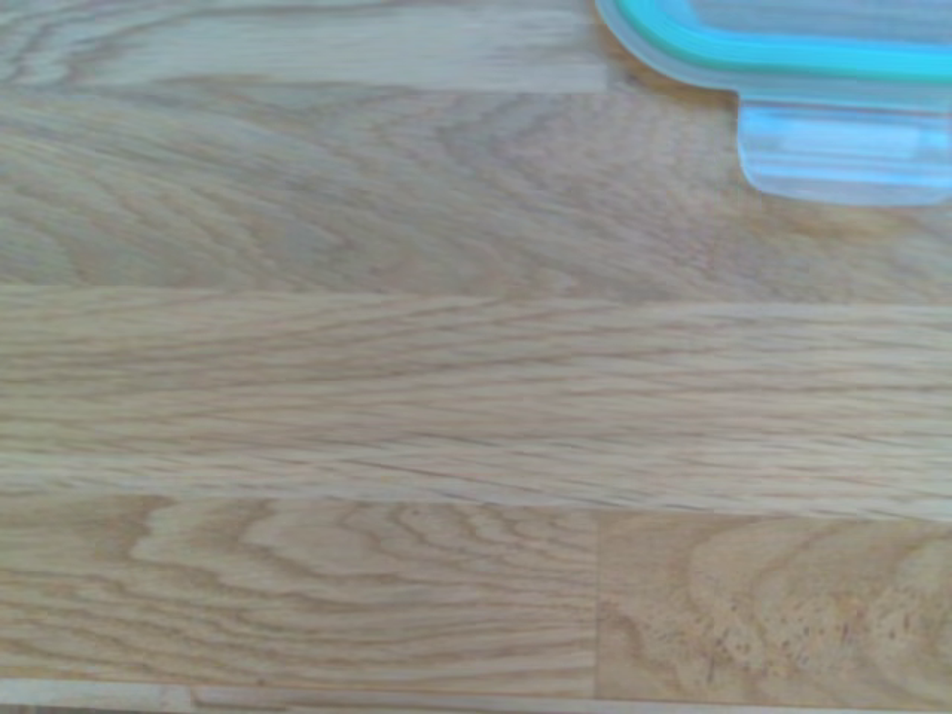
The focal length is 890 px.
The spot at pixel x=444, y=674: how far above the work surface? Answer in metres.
about 0.000 m
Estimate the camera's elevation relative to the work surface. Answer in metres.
about 0.215 m
